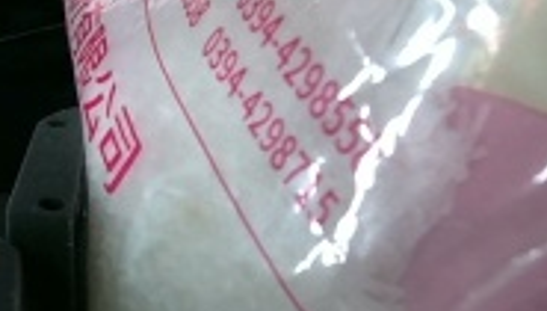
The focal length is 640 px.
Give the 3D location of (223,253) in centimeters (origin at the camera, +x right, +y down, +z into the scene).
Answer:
(-0.6, 1.1, 7.3)

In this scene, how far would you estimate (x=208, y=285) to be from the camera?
0.242 feet

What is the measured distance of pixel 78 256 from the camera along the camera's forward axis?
0.09 metres

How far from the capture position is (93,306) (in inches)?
3.33

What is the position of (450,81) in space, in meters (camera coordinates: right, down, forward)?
(0.015, -0.007, 0.062)

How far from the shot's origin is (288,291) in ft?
0.23

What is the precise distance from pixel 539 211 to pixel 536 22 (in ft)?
0.05

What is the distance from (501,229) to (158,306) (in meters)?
0.04

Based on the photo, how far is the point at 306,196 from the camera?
6.8 cm

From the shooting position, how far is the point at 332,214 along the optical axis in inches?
2.62

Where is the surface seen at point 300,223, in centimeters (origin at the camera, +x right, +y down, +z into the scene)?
(0.2, 0.7, 6.8)

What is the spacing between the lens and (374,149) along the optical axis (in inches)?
2.55

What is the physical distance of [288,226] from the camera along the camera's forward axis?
69 mm

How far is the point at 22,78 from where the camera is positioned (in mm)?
1741
